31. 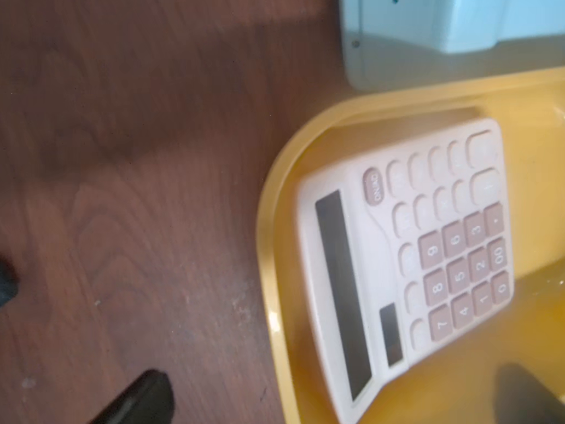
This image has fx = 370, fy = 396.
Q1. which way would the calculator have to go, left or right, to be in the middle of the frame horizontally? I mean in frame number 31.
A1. left

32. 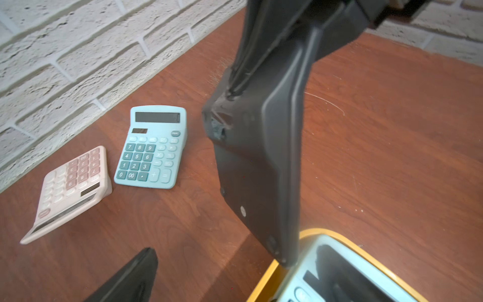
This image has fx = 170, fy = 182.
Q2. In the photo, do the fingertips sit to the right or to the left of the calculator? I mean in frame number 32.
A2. right

